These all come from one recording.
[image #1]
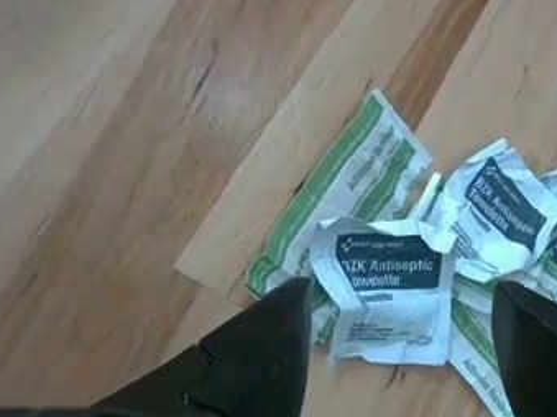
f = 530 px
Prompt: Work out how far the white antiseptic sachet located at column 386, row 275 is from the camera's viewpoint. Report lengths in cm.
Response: 16.7

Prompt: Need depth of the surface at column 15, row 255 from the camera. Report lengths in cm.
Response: 13.7

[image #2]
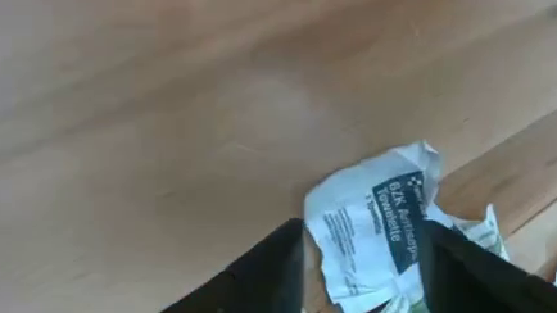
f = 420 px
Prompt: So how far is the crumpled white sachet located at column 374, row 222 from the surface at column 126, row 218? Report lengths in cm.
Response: 8.0

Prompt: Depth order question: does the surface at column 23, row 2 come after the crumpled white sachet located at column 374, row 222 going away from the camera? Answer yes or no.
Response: No

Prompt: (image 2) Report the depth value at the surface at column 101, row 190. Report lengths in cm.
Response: 11.3

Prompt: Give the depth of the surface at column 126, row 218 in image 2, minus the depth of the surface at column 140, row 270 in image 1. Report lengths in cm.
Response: -3.1

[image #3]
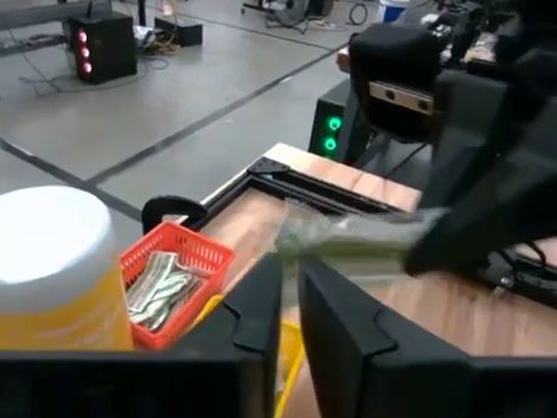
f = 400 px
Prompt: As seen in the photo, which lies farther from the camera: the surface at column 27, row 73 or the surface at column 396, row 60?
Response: surface at column 27, row 73

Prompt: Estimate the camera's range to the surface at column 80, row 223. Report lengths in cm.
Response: 26.9

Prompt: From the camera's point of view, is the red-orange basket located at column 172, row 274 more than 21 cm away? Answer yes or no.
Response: Yes

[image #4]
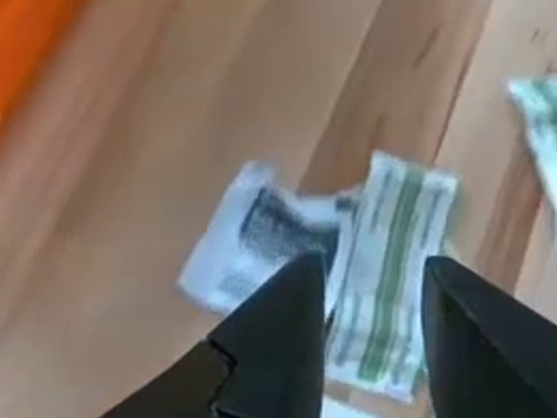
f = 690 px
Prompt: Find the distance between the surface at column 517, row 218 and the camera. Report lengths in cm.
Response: 26.0

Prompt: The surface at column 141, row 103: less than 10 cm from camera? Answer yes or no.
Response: No

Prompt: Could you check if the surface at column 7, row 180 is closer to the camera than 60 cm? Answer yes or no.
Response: Yes

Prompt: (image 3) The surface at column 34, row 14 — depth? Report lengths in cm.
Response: 297.6

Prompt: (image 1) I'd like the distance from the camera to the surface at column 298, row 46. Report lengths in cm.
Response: 16.9

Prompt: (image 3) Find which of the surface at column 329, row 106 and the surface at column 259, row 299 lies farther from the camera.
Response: surface at column 329, row 106

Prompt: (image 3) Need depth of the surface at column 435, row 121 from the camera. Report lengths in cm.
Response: 17.4

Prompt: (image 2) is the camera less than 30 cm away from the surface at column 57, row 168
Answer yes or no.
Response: Yes

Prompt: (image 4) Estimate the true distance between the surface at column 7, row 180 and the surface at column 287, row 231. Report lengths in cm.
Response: 9.8

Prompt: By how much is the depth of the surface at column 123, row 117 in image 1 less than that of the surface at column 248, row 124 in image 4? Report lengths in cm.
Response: 11.0

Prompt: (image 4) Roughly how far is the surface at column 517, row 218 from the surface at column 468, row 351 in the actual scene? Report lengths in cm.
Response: 19.0

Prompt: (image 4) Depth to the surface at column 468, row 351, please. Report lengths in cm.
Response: 8.3

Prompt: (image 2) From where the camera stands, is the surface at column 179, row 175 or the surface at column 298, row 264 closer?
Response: surface at column 298, row 264

